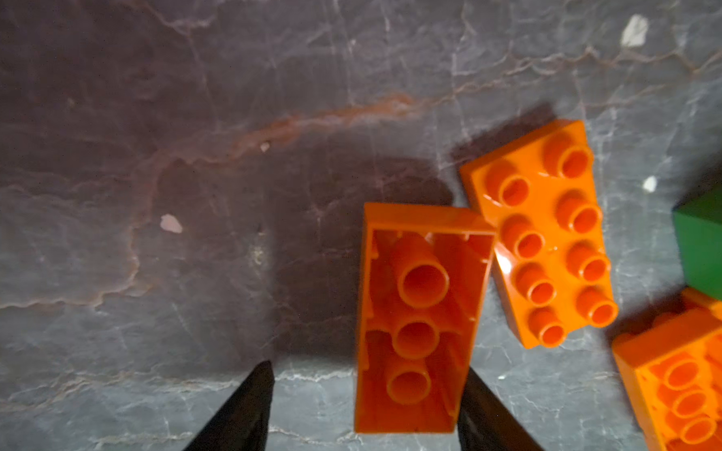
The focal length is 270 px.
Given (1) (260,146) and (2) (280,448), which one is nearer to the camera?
(1) (260,146)

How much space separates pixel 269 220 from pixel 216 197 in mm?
17

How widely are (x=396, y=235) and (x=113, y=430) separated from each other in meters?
0.138

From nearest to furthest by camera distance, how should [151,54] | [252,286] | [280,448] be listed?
1. [151,54]
2. [252,286]
3. [280,448]

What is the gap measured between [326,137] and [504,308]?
3.29 inches

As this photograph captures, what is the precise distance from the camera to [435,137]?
0.081 meters

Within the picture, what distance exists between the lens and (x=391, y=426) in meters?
0.085

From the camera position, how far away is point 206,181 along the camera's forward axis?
82 mm

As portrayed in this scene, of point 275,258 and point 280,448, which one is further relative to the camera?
point 280,448

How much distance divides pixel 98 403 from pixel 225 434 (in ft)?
0.274

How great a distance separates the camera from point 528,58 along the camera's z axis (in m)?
0.075

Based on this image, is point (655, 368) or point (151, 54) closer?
point (151, 54)

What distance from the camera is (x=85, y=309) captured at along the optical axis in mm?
94

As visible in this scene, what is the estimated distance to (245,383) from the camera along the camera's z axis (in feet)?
0.268

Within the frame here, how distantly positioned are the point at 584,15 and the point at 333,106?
0.234ft

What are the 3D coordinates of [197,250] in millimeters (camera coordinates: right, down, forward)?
(-53, 8, 89)

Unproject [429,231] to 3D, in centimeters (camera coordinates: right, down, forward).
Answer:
(1.6, 0.1, 6.4)

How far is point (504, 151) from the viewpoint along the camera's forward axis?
78mm

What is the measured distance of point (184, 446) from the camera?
0.383 feet

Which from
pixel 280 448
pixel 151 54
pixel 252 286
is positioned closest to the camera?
pixel 151 54

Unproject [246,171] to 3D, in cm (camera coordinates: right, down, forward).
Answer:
(-3.4, -1.5, 8.1)

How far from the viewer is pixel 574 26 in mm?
73

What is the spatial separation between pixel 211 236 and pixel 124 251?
0.029 meters
